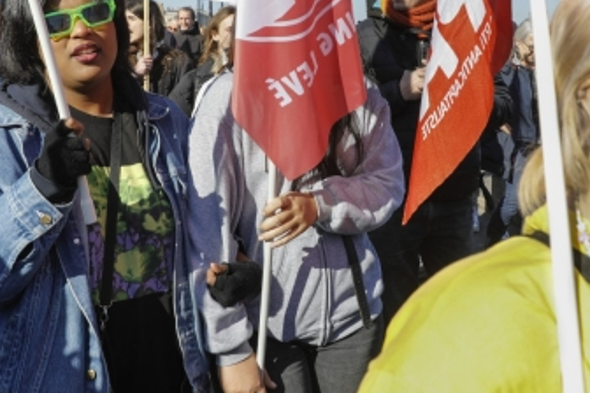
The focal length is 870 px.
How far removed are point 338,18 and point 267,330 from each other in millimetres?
933

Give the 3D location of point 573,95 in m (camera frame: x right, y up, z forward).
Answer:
(0.47, 0.17, 1.46)

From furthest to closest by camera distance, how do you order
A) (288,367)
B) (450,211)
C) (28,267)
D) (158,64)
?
(158,64)
(450,211)
(288,367)
(28,267)

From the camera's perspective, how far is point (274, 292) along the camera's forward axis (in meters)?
2.52

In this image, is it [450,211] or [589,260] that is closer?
[589,260]

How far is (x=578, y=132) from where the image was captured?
148 cm

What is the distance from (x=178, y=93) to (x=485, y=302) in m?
5.32

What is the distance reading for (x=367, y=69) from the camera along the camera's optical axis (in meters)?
3.95

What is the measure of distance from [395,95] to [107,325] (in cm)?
205

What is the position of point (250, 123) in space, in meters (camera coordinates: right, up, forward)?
(-0.12, 0.20, 2.39)

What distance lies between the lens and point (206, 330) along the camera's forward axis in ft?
8.04

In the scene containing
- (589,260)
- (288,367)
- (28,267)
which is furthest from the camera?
(288,367)

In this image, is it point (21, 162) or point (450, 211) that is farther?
point (450, 211)

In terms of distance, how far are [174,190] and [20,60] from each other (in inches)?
21.8

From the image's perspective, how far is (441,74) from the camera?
2258mm

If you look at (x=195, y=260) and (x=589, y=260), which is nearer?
(x=589, y=260)

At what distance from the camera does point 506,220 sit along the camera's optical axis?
230 inches

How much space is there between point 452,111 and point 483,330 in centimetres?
111

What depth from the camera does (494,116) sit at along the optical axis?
16.1 feet

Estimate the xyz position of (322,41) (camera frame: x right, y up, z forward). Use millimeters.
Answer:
(79, 451, 2513)

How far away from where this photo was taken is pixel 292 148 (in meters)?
2.40

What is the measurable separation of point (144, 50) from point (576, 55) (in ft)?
15.9

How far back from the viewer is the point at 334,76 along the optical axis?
8.29 feet
